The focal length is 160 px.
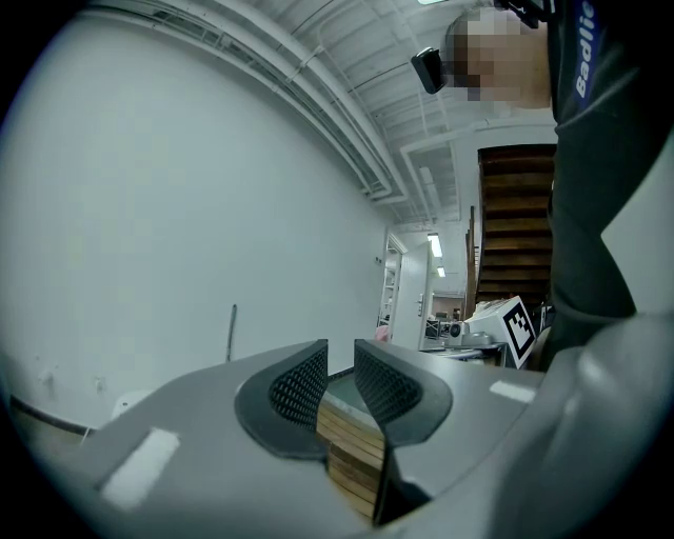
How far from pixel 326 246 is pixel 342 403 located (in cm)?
135.4

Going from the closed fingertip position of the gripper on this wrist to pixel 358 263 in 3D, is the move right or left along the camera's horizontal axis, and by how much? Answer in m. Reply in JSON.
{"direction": "right", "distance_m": 0.209}

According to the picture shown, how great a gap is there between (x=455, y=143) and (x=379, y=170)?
0.775 metres

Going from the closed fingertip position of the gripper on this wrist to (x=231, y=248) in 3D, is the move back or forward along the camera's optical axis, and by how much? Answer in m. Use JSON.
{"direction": "forward", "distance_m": 0.660}

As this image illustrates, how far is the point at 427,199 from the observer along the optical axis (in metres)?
1.857

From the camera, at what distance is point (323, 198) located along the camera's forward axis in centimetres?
133.0

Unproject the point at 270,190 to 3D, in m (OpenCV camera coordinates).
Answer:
(-0.455, -0.505, 0.938)

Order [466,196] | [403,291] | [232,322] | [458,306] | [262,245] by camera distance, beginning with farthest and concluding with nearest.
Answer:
1. [458,306]
2. [403,291]
3. [466,196]
4. [262,245]
5. [232,322]

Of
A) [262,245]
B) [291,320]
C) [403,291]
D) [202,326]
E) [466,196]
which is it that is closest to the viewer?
[202,326]

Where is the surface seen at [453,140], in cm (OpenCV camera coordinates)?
(101.6, -112.2, 99.9)

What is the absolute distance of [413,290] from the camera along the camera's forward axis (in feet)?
7.949

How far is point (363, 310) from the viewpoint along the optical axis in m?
1.824

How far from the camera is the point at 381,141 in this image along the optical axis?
1121 mm

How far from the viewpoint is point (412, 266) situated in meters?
2.636

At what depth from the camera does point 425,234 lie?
9.857ft

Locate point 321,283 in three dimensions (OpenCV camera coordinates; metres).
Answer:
(-0.145, 0.145, 1.303)

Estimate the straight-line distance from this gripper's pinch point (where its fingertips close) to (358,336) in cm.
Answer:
180.9

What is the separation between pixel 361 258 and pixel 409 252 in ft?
5.018

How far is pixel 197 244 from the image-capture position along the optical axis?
2.066ft

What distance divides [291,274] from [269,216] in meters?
0.418

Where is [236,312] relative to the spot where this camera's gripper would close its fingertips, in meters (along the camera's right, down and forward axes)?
(-0.586, 0.205, 0.673)

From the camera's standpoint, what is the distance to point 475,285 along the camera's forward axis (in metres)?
2.079

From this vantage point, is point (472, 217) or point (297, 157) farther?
point (472, 217)

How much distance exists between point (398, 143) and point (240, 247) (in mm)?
1758

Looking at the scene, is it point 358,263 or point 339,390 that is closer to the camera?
point 339,390

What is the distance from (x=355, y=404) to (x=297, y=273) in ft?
3.985

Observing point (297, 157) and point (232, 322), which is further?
point (297, 157)
